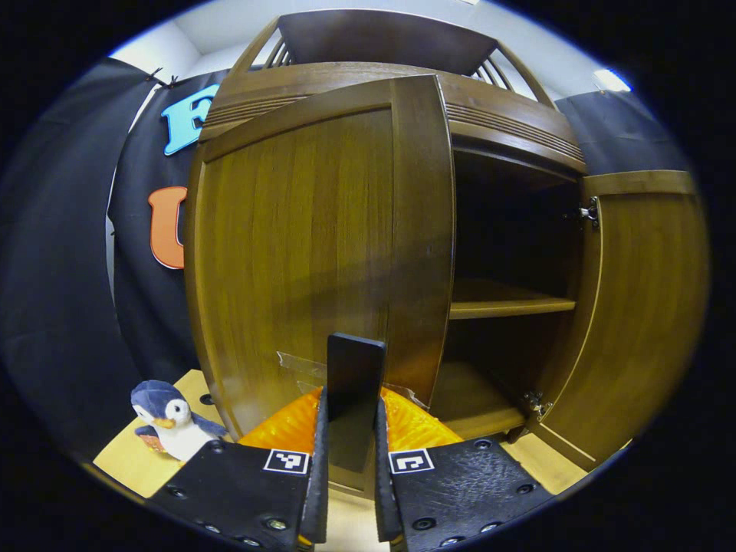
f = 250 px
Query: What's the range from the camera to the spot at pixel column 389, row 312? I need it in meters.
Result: Approximately 0.152 meters
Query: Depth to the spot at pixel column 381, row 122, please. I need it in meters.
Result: Approximately 0.134 meters
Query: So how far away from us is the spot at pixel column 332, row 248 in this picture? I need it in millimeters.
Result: Approximately 163 millimeters
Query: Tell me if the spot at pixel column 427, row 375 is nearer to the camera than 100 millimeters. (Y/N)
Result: N
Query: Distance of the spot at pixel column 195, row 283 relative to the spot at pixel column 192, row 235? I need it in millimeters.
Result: Approximately 58 millimeters
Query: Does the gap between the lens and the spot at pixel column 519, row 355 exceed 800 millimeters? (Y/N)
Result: N
